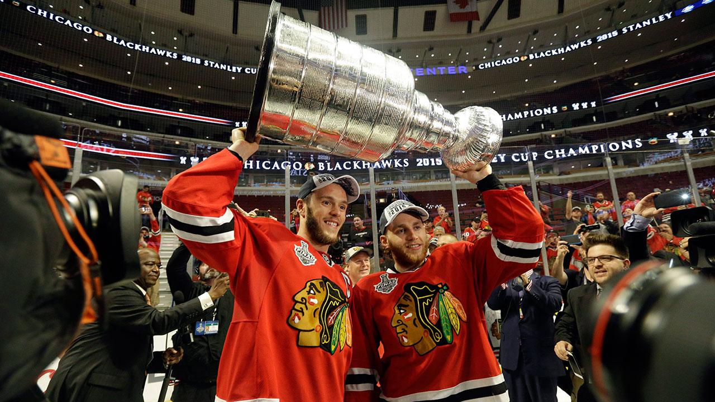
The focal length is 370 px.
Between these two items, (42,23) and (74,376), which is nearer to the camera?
(74,376)

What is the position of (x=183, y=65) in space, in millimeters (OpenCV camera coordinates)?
(-6499, -5081, 13977)

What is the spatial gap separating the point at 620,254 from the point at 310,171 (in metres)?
3.62

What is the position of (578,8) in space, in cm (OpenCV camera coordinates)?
(784, -683, 1324)

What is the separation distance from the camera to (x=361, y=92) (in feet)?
3.88

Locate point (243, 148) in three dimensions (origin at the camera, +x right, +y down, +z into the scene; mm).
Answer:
(-417, -191, 1367)

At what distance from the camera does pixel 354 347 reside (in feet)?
5.40

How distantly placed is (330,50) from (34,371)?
3.43 ft

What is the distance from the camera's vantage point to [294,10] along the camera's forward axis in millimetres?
12953

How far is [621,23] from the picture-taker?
13469 millimetres

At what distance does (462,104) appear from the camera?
53.9 feet

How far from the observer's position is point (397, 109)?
1.23 metres

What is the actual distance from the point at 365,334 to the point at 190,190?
3.32 feet

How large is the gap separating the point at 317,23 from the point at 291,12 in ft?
3.23

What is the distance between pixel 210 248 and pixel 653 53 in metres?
18.8

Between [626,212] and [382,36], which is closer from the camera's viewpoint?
[626,212]

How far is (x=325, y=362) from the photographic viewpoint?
1333 mm

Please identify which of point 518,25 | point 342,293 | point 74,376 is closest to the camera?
point 342,293

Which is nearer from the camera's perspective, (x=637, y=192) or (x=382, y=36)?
(x=637, y=192)

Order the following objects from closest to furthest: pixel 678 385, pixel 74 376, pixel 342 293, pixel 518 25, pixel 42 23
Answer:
pixel 678 385
pixel 342 293
pixel 74 376
pixel 42 23
pixel 518 25

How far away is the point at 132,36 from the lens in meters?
12.7

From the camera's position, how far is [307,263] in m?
1.50

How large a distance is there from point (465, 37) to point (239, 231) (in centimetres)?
1561
